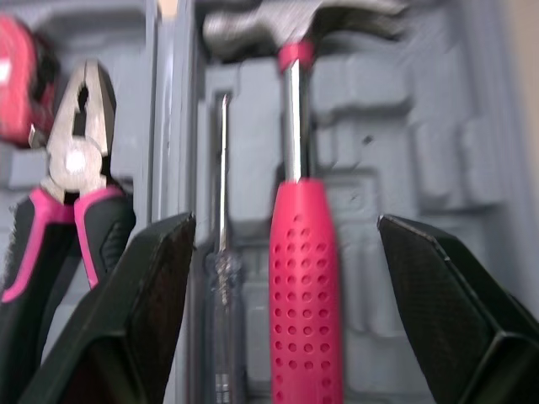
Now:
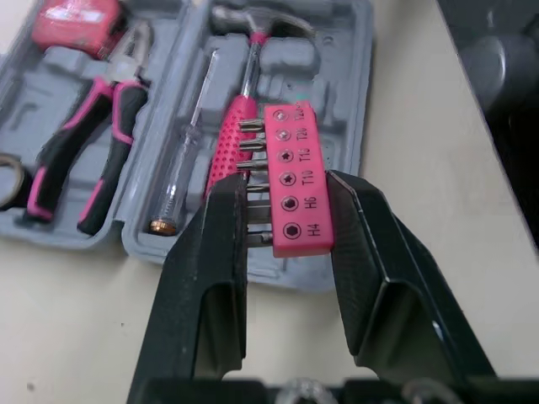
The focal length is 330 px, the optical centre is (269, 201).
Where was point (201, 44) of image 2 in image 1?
[199, 89]
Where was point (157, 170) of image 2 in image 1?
[190, 357]
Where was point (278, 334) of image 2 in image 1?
out of view
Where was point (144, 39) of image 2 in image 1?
[99, 101]
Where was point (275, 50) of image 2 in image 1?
[334, 78]
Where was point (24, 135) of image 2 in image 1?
out of view
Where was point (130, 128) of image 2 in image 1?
hidden
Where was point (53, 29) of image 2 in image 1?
out of view
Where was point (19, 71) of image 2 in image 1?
out of view
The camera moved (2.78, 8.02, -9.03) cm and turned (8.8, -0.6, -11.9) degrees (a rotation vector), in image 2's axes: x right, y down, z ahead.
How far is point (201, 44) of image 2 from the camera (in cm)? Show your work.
Same point in image 1: (199, 89)
Lens distortion: small
With the camera's turn undone = (199, 89) rotated by (-8.8, 0.6, 11.9) degrees = (224, 132)
Parallax in y = 132 - 44 = 88 px
Pixels from centre = 132 - 201 = -69 px
Depth = (focal length * move down - pixels from centre * move ahead) / parallax = (330 * 8.02 - (-69) * (-9.03)) / 88 = (2646.6 - 623.07) / 88 = 2023.53 / 88 = 23.0 cm
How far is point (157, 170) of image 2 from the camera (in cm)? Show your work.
Same point in image 1: (190, 357)
Lens distortion: small
With the camera's turn undone = (190, 357) rotated by (-8.8, 0.6, 11.9) degrees = (148, 402)
Parallax in y = 402 - 170 = 232 px
Pixels from centre = 402 - 201 = 201 px
Depth = (focal length * move down - pixels from centre * move ahead) / parallax = (330 * 8.02 - 201 * (-9.03)) / 232 = (2646.6 - (-1815.03)) / 232 = 4461.63 / 232 = 19.2 cm
